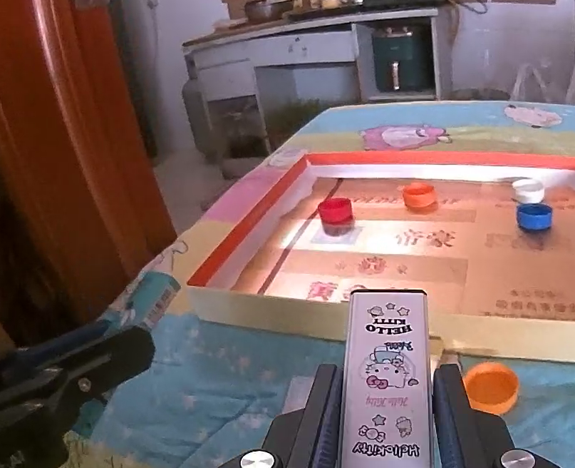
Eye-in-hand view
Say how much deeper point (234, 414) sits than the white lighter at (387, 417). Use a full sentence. With the white lighter at (387, 417) set to zero depth, point (234, 414) sits at 13.8 centimetres.
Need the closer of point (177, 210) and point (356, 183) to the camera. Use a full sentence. Between point (177, 210) and point (356, 183), the one more in the foreground is point (356, 183).
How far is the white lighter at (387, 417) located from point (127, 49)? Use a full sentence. The real-world distance between the white lighter at (387, 417) and point (127, 49) is approximately 312.7 centimetres.
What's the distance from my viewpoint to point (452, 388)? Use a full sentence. Measured from the camera, point (452, 388) is 9.8 centimetres away.
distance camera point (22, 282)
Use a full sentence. The picture puts point (22, 282) at a depth of 31.5 centimetres.
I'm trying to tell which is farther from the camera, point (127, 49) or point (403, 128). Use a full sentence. Ranking point (127, 49) and point (403, 128) by depth, the farther comes out as point (127, 49).
